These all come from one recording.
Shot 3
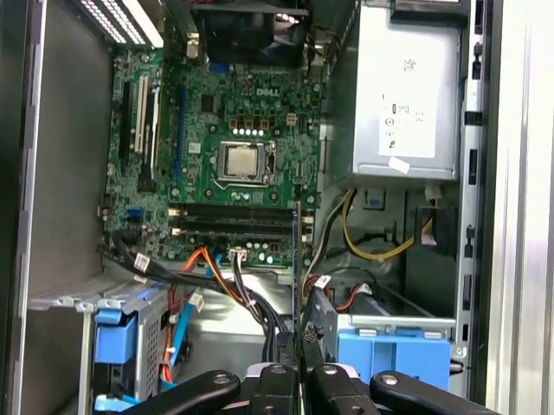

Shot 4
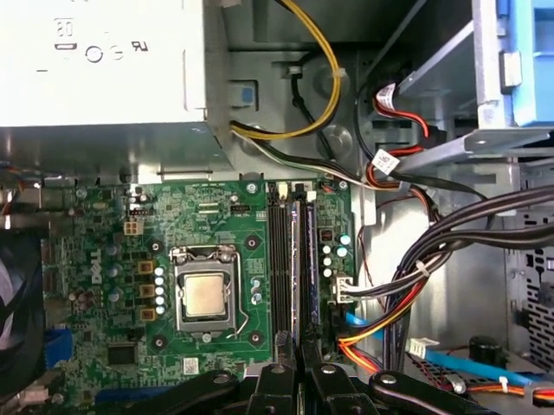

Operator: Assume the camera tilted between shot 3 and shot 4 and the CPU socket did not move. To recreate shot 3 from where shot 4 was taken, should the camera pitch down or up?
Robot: down
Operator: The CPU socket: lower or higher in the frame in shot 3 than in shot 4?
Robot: higher
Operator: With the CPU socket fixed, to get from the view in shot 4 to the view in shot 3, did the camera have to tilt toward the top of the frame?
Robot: no
